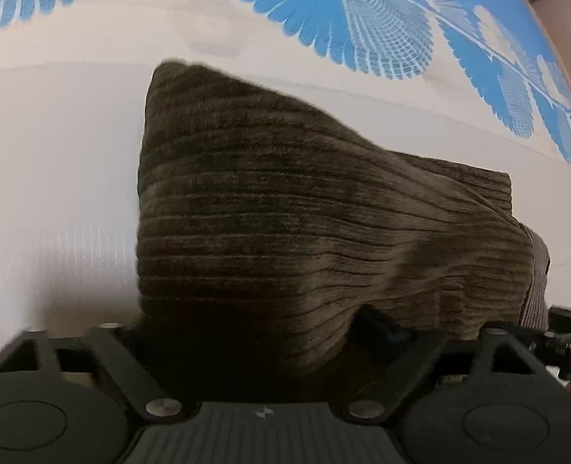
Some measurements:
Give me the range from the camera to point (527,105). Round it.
44 cm from the camera.
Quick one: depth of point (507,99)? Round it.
About 40 cm.
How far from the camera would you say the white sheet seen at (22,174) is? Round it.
That's 13 cm.
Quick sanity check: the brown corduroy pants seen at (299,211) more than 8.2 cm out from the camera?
Yep
